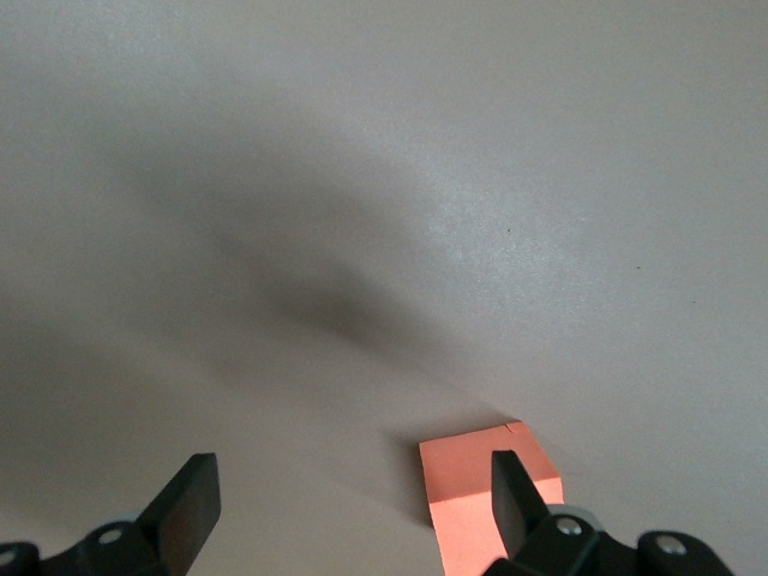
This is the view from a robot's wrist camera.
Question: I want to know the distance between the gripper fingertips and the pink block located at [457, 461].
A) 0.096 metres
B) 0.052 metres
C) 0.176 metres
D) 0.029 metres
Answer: A

